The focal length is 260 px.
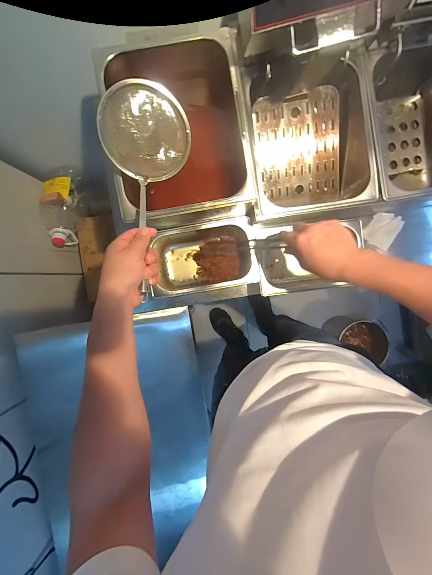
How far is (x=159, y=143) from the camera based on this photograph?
48.8 centimetres

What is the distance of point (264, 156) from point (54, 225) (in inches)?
36.23

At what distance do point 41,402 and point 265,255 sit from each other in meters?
0.846

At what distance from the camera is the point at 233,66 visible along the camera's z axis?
0.486 m

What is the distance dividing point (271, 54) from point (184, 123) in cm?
23.6

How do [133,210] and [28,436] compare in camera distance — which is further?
[28,436]

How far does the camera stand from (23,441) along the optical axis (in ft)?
2.468

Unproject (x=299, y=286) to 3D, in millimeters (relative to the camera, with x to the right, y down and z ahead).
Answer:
(237, -2, 720)

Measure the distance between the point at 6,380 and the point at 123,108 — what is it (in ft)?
2.605

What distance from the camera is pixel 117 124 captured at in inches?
17.92

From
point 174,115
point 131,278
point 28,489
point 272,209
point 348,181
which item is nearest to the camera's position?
point 131,278

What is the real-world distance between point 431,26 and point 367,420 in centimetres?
74.8

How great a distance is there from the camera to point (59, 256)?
108.4 centimetres

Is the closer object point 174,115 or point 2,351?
point 174,115

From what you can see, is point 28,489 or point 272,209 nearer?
point 272,209

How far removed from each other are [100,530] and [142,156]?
54.4cm

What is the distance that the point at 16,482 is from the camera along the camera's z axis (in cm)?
71.1

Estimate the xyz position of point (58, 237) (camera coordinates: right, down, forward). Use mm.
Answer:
(-621, -200, 1008)

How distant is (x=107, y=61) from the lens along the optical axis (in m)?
0.478

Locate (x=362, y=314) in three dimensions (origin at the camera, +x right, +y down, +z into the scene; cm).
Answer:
(86.4, 15.7, 150.7)

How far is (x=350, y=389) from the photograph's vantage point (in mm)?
308

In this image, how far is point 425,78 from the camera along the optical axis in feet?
2.123

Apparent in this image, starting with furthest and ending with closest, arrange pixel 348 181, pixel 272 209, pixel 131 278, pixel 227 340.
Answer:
pixel 227 340
pixel 348 181
pixel 272 209
pixel 131 278
